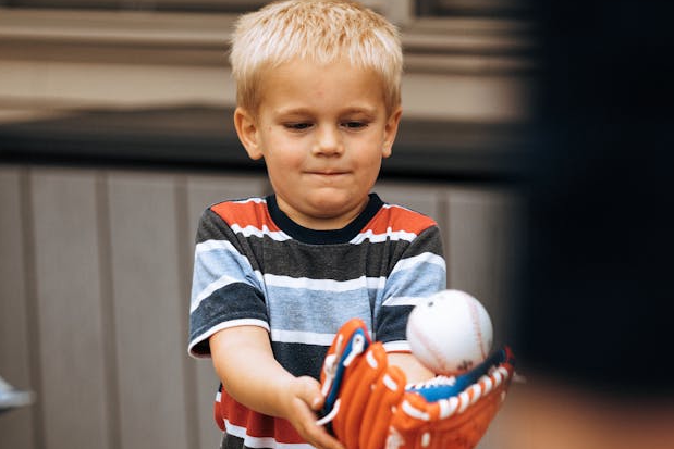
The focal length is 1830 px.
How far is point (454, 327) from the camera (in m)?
2.34
